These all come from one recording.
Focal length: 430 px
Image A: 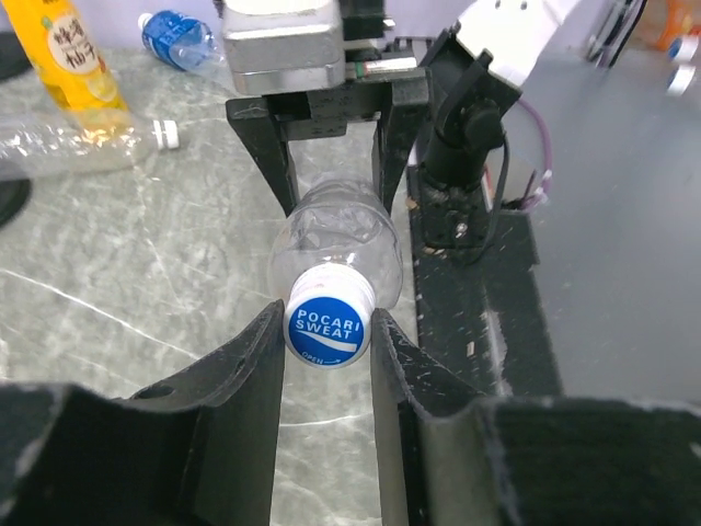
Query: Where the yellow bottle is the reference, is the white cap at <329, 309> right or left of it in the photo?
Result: right
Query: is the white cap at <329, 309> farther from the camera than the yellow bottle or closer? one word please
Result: closer
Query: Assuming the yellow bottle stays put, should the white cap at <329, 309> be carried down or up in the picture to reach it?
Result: up
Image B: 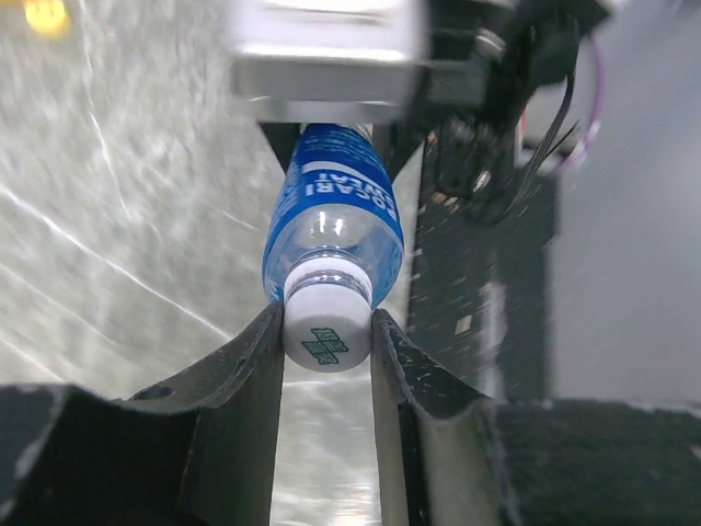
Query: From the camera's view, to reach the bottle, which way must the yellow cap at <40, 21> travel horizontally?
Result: right
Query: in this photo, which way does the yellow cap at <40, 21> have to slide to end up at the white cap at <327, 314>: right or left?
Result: right
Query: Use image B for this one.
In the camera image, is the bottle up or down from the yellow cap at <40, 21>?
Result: down
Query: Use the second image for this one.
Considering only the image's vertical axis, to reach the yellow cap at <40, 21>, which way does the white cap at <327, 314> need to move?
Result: up
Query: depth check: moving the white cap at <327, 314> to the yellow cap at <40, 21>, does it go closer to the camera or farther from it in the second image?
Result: farther
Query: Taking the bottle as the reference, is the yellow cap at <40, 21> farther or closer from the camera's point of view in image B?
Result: farther
